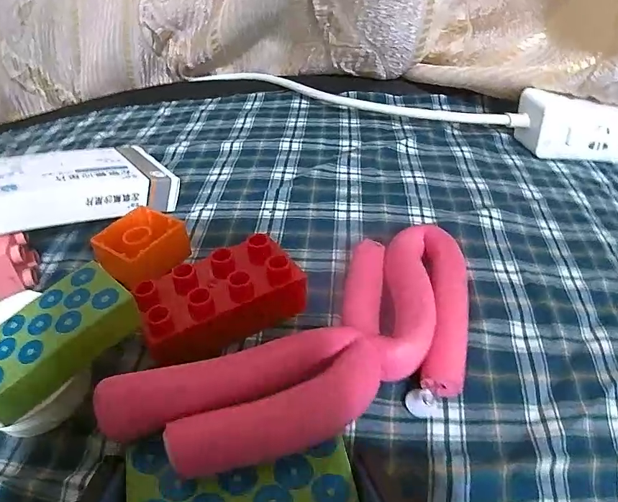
Please report the distance between the lens and the point at 349,190. No need to be exact. 243 mm.
What's the camera's distance to the point at 171,20? No need to be exact. 349 mm.
Tell me if the point at 395,411 is beyond 60 mm from the camera. Yes.
Please report the distance between the lens and the point at 320,375. No need to be exact. 115 mm.
Is the point at 34,343 less than 150 mm away from where the picture was taken? Yes.
How far is the point at 349,190 away from the point at 171,20? No need to be exact. 248 mm.
Is the point at 394,424 nearer the camera than the point at 134,241 is? Yes.
